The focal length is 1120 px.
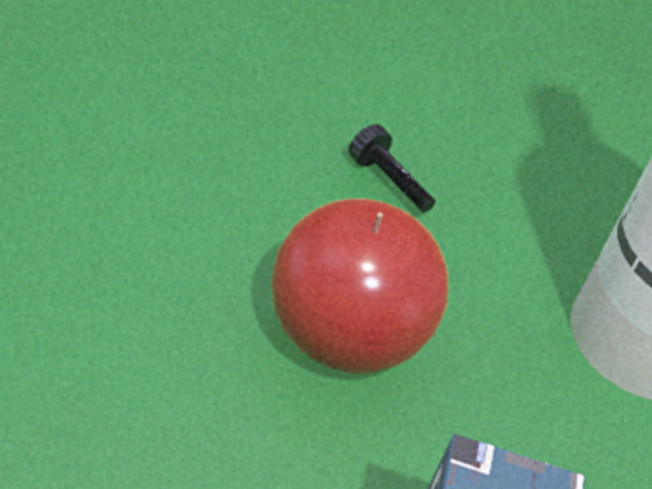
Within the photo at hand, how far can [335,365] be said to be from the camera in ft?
1.64

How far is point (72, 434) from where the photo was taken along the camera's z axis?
481 mm

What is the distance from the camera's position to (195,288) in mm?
547

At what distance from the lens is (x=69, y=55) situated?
64.6 centimetres

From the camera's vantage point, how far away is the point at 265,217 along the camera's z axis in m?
0.59

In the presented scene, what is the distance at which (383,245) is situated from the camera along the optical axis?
0.49 m

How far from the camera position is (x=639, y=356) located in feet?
1.75

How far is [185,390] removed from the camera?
507 mm

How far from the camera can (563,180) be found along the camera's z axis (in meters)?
0.65
